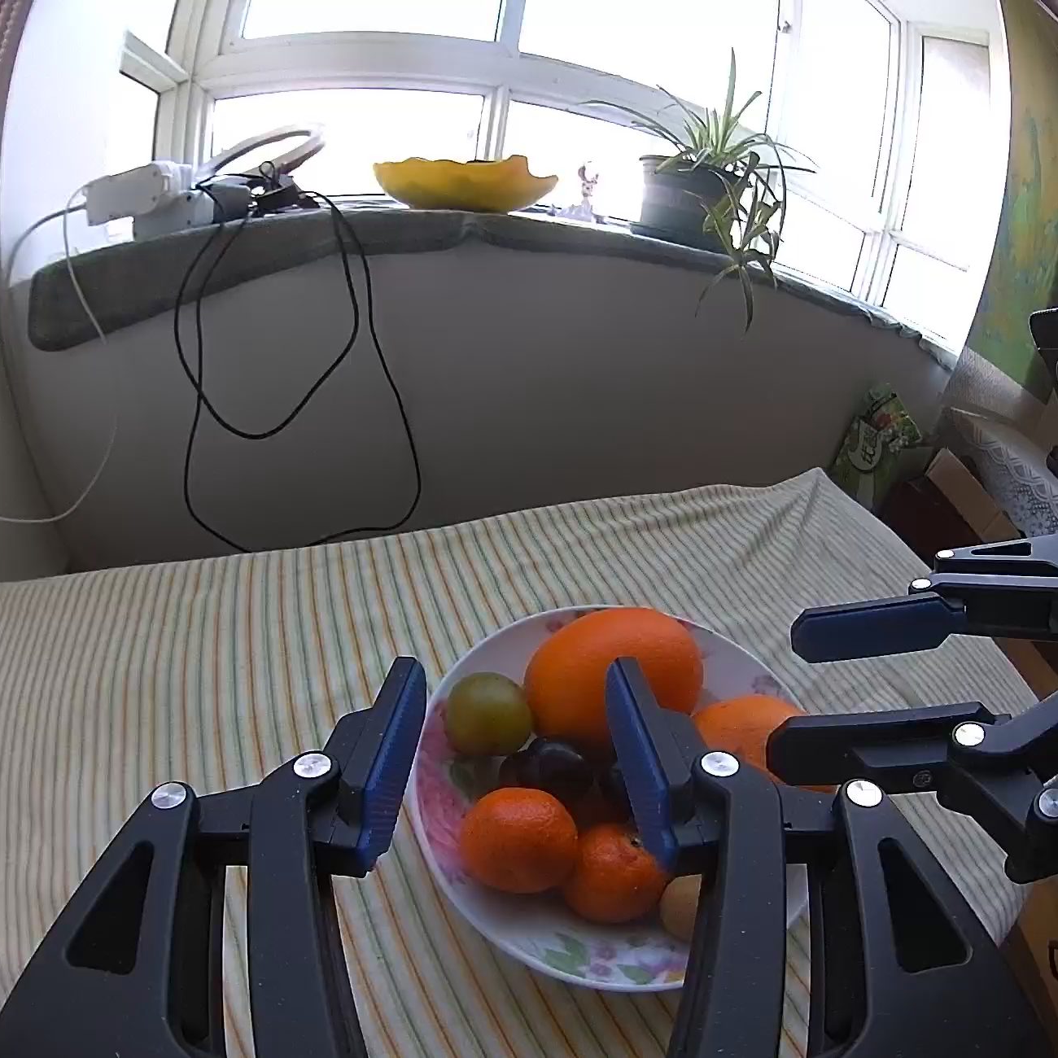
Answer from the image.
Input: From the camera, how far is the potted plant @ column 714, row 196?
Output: About 407 millimeters from the camera.
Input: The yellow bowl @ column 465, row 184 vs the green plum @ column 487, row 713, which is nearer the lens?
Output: Looks like the green plum.
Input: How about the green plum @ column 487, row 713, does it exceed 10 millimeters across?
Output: Yes
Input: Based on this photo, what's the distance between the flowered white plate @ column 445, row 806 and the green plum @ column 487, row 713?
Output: ~39 millimeters
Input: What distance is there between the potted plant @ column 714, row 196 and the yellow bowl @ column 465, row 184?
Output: Somewhere around 260 millimeters.
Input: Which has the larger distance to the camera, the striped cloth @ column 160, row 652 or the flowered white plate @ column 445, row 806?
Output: The striped cloth is further away.
